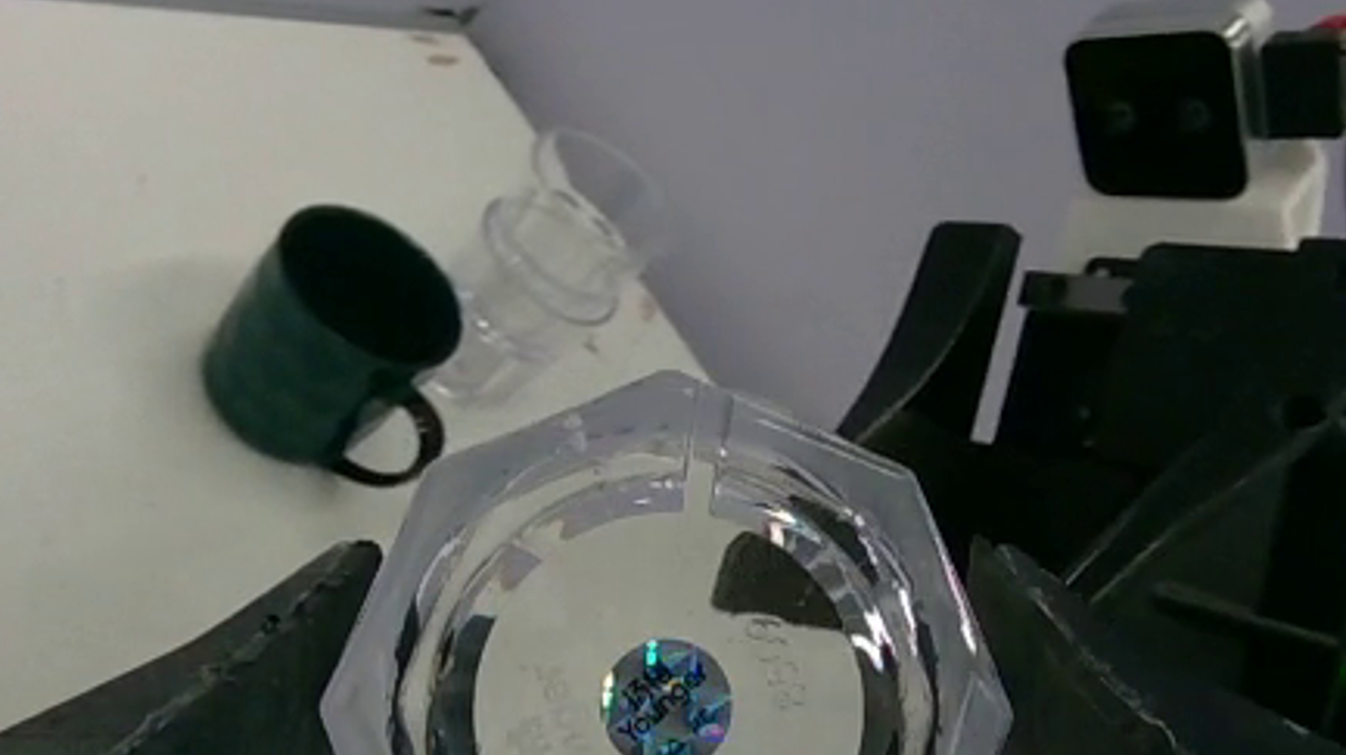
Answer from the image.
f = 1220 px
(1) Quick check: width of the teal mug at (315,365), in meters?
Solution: 0.087m.
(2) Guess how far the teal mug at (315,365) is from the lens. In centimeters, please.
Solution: 49.5cm.
